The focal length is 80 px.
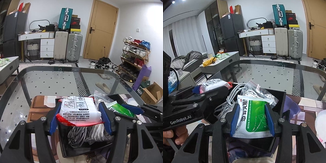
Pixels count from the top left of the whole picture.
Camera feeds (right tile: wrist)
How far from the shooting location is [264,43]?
5.640 feet

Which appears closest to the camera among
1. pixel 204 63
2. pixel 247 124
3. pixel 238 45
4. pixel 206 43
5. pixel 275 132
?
pixel 275 132

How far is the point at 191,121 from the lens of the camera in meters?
0.066

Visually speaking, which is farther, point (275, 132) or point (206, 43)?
point (206, 43)

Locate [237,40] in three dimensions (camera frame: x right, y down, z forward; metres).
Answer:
(-0.233, -1.196, 2.012)

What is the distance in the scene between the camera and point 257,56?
2.016 metres

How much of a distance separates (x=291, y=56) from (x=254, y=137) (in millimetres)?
1900

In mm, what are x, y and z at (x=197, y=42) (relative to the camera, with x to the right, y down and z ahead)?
(-2126, -1754, 2659)

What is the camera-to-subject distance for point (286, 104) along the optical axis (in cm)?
19.4

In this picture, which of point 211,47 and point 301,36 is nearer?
point 301,36

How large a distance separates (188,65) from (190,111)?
181.2 cm

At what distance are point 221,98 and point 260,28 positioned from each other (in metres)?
2.016

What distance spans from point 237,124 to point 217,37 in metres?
2.988

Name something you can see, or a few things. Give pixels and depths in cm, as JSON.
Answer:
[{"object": "green sachet", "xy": [254, 116], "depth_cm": 10.5}]

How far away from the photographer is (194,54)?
1.507 metres

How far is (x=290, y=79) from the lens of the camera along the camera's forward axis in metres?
0.307

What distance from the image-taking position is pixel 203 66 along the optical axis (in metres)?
1.128

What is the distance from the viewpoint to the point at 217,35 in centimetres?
231.3
